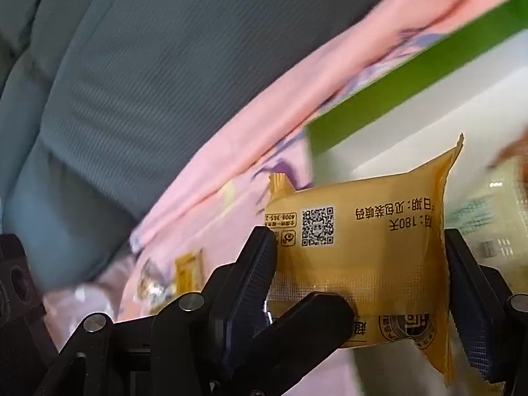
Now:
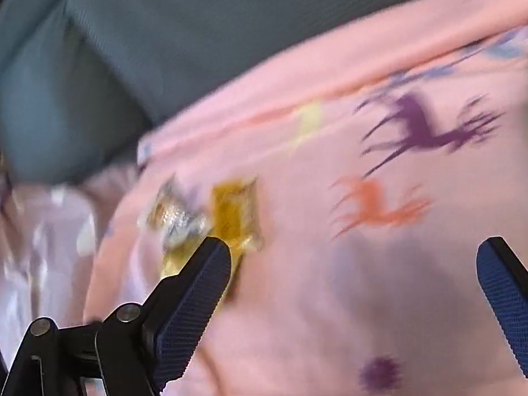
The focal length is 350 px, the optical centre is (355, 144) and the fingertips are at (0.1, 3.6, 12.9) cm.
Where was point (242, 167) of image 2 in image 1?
[193, 241]
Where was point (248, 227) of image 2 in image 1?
[197, 286]
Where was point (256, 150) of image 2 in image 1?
[201, 226]
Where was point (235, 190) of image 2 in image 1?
[189, 260]
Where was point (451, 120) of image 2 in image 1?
[305, 176]
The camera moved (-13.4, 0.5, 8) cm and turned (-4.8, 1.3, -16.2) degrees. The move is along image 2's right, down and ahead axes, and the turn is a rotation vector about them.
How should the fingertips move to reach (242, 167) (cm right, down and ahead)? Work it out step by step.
In image 1: (193, 241)
Lens distortion: too large to triangulate
Estimated depth ≈ 34.7 cm
Right of the camera ≈ -11.6 cm
Down from the camera ≈ 2.4 cm
From the fingertips = (right, down, depth) − fingertips = (-11.6, 2.4, 34.7) − (0.1, 3.6, 12.9) = (-11.7, -1.2, 21.8) cm
Would the fingertips close on that exact spot? no
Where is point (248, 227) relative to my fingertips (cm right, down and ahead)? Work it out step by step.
In image 1: (197, 286)
Lens distortion: too large to triangulate
Estimated depth ≈ 27.6 cm
Right of the camera ≈ -8.8 cm
Down from the camera ≈ 6.9 cm
From the fingertips = (right, down, depth) − fingertips = (-8.8, 6.9, 27.6) − (0.1, 3.6, 12.9) = (-8.9, 3.3, 14.7) cm
Would the fingertips close on that exact spot? no
